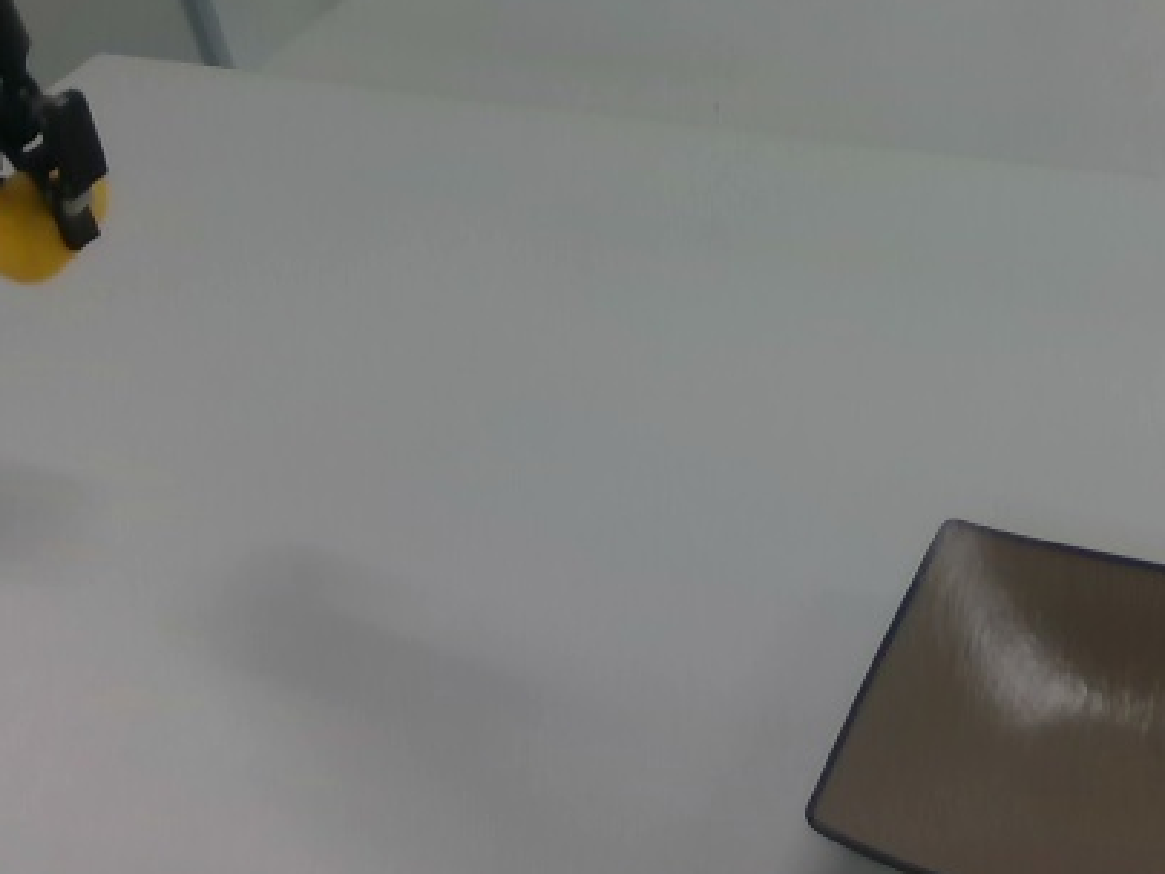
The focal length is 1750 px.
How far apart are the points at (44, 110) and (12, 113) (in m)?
0.030
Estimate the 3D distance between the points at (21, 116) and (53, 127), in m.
0.027
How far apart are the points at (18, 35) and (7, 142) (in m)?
0.063
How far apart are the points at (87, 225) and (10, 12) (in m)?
0.137
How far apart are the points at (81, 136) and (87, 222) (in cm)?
6.5
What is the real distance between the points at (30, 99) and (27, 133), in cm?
2.9
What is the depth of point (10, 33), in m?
1.012
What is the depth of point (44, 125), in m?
1.010
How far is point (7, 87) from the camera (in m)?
1.013
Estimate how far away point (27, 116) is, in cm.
102.3
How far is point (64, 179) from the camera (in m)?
1.030
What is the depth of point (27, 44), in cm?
103.0
